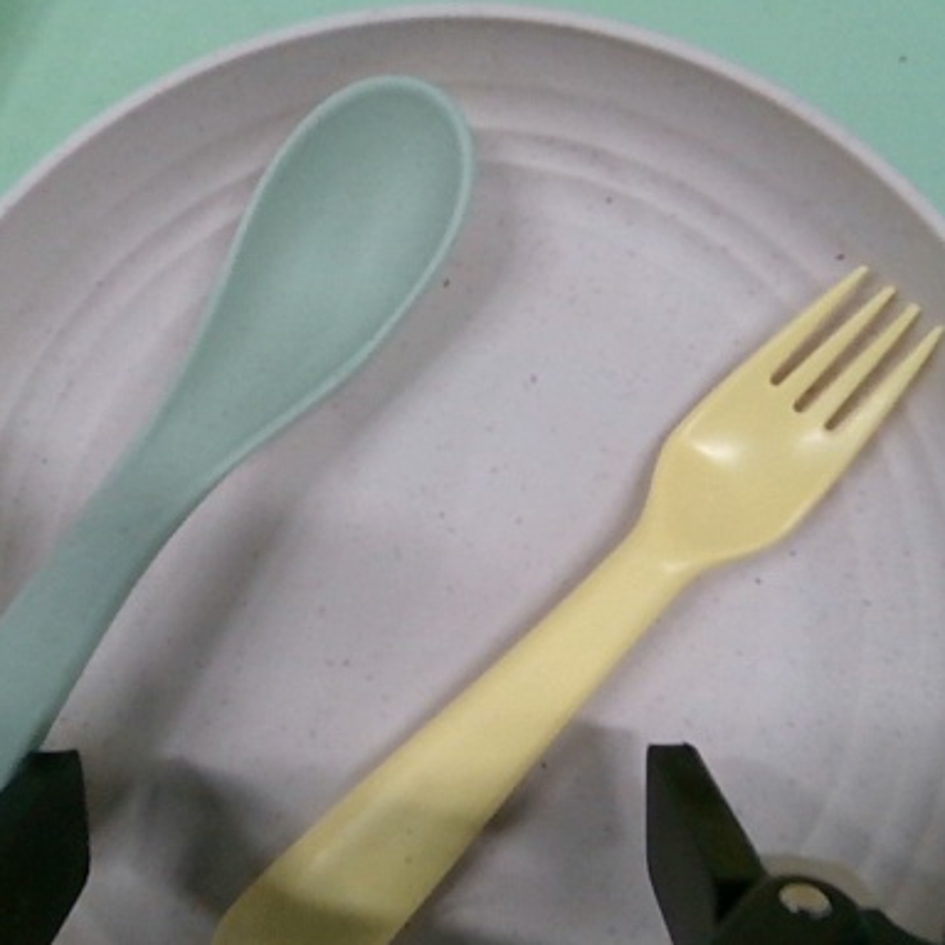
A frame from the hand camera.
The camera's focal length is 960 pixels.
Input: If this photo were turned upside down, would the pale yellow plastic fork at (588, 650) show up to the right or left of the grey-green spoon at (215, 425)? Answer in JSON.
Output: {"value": "left"}
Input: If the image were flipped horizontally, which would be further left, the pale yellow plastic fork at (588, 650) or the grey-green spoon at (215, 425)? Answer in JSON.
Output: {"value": "the pale yellow plastic fork"}
